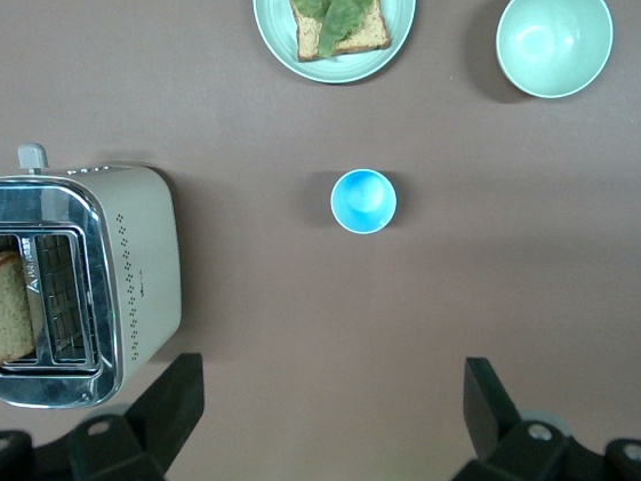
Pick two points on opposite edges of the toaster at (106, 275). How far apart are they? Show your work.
Physical span ≈ 17.7 cm
Opposite edges: (25, 275), (179, 275)
Apparent span = 179 - 25 = 154 px
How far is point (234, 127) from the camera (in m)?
0.591
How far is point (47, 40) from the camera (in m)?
0.574
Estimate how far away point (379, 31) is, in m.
0.548
